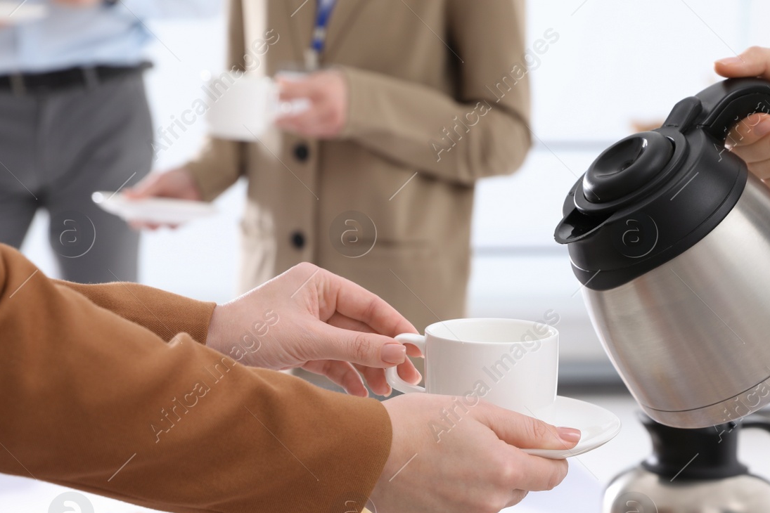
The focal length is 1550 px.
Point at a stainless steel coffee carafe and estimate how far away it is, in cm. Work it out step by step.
Location: (701, 264)
Edge pixels: (674, 109), (731, 419)
Apparent size = √((731 - 674)² + (419 - 109)²) = 315 px
Physical size ≈ 20.6 cm
Distance from the camera = focal length · physical size / apparent size = 1550 · 20.6 / 315 = 101.4 cm
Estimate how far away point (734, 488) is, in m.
1.310
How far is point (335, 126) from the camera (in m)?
1.837
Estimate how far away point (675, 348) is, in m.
1.019
